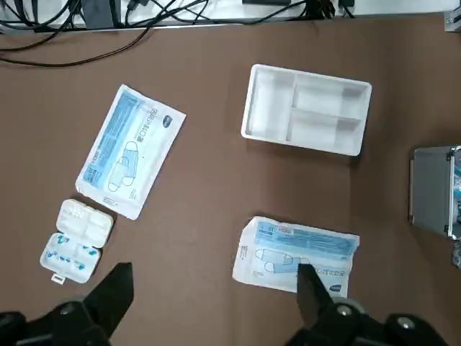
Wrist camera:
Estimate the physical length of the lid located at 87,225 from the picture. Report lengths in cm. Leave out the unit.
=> 11
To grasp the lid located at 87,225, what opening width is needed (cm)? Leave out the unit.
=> 8
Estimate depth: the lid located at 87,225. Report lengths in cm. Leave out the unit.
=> 58
